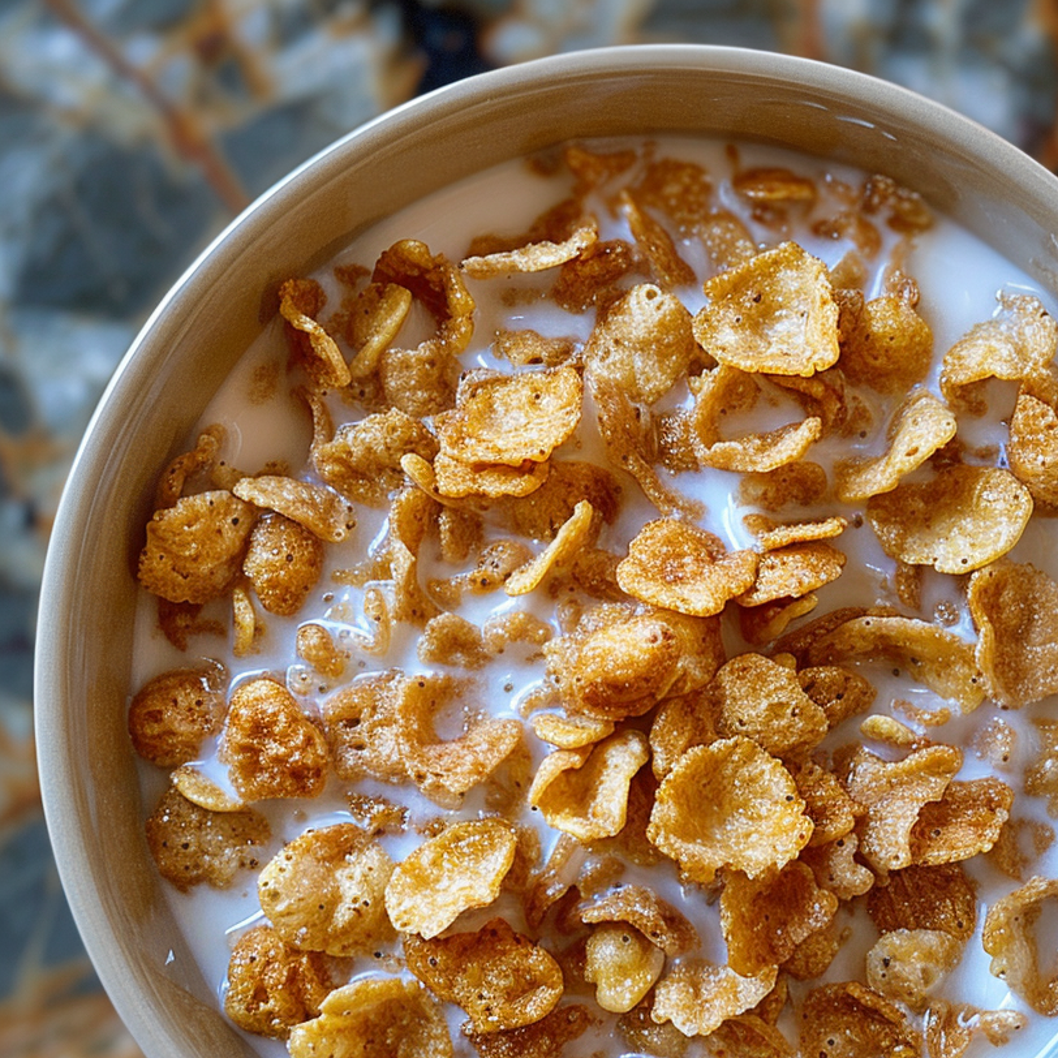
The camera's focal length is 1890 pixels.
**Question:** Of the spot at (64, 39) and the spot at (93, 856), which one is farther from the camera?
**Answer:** The spot at (64, 39).

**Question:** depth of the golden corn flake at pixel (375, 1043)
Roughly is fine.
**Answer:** 0.24m.

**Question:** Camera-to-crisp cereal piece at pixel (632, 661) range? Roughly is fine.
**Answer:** 0.23m.

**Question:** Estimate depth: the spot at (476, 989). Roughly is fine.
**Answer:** 0.23m.

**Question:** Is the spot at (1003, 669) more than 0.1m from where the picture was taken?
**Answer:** Yes.

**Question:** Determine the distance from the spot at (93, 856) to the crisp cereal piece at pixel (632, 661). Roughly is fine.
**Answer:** 0.07m.

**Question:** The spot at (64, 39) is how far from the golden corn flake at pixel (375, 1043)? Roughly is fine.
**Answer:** 0.15m.

